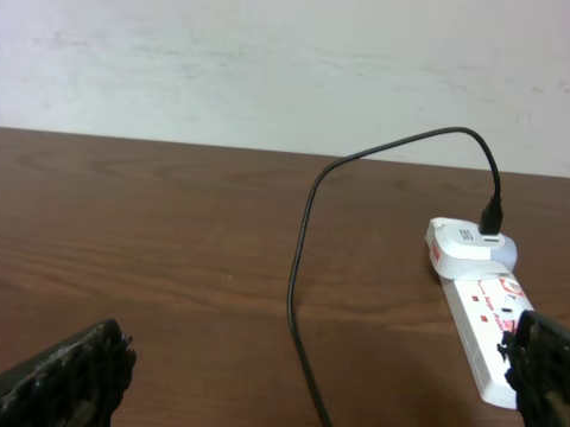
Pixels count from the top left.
How much farther from the viewer is point x=162, y=138 than point x=341, y=336?
33.2 centimeters more distance.

How much farther from the viewer is point x=473, y=192 than point x=279, y=265?
13.6 centimeters more distance.

How much farther from the viewer is point x=310, y=80 than point x=278, y=271?
19.2 centimeters more distance.

